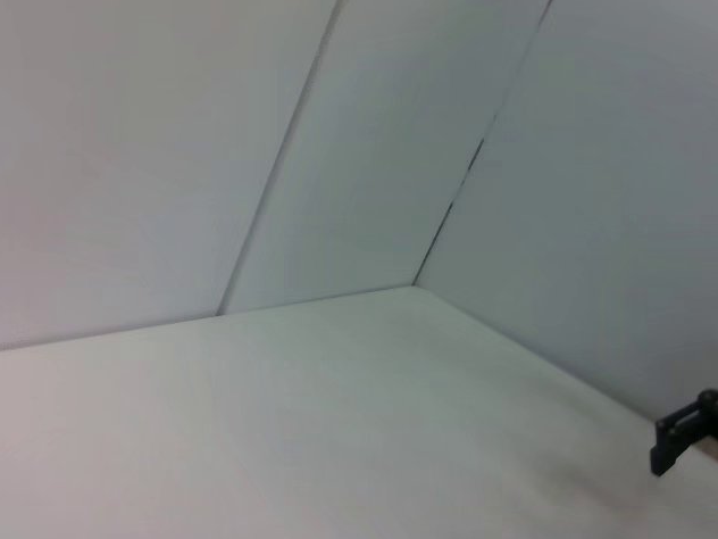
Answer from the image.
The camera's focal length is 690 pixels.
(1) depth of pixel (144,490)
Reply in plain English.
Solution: The depth is 0.372 m.
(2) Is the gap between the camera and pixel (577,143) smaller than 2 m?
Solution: yes
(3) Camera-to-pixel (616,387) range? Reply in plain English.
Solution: 0.835 m, roughly.
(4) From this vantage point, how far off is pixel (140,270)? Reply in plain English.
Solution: 0.493 m, roughly.
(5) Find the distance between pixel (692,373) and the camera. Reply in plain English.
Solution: Around 0.794 m.
